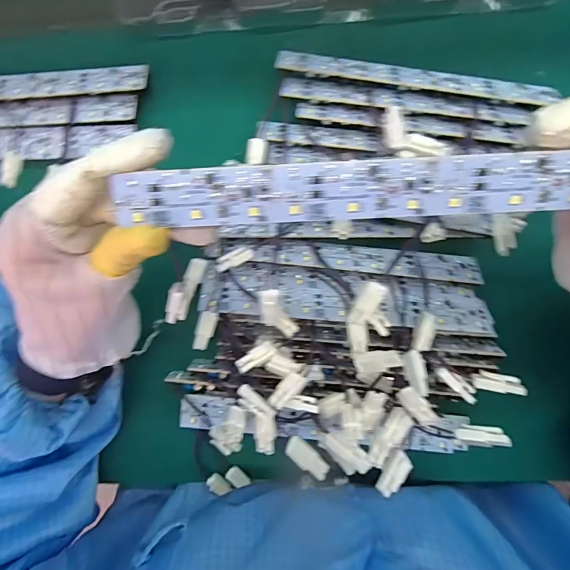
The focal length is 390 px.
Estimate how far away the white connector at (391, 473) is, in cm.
22.3
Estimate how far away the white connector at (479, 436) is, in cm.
22.3
